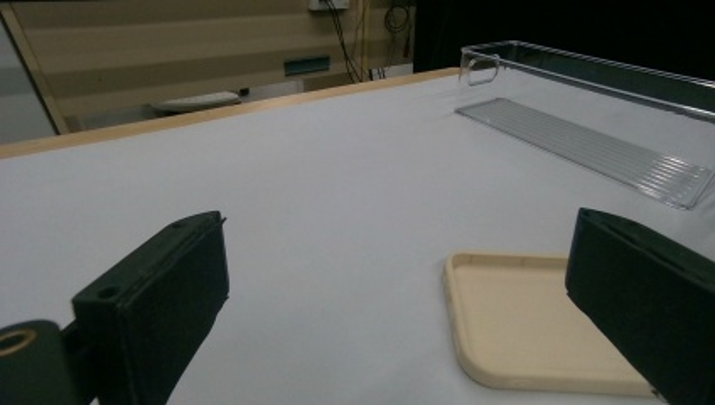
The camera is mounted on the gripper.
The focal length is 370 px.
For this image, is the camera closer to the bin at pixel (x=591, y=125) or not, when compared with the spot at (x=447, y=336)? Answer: No
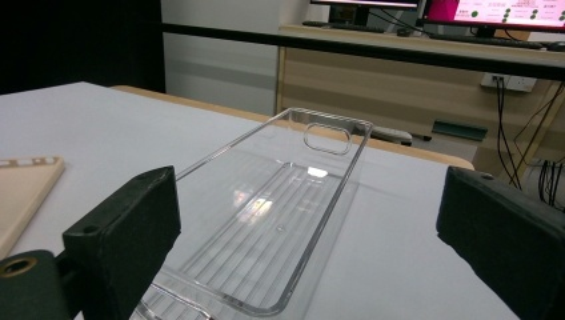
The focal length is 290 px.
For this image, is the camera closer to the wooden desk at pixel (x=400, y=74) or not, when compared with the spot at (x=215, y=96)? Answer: Yes
